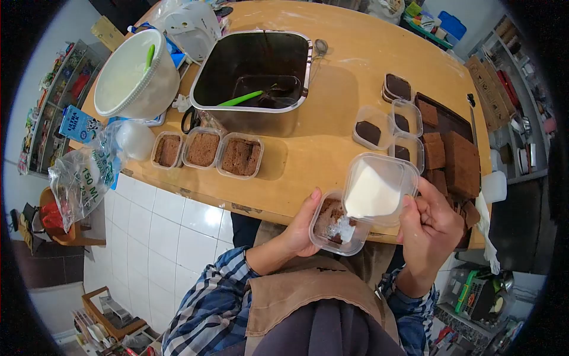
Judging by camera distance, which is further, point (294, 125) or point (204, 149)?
point (294, 125)

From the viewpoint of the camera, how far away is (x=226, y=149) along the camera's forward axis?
311 millimetres

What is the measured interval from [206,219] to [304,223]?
997 millimetres

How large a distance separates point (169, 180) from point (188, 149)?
9.9 cm

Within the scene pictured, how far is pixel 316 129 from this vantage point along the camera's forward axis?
0.345m

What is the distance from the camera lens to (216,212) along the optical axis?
3.488ft

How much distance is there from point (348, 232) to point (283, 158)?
0.179 meters

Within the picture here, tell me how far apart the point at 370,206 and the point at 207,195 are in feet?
0.960

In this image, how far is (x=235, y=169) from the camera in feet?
0.999

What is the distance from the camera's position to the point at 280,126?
1.132 ft

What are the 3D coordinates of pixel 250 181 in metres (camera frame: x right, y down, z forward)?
(-0.065, 0.004, 0.341)

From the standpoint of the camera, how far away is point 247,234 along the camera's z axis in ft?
1.721

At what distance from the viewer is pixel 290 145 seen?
34.6 centimetres

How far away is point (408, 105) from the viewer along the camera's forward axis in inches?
13.09

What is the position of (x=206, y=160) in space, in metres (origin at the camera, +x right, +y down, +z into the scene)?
(-0.144, -0.035, 0.311)

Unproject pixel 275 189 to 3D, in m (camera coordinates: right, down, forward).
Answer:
(-0.016, 0.019, 0.335)

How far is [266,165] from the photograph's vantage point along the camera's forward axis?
345 millimetres

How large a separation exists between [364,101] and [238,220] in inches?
19.35

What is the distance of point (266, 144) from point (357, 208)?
0.723ft
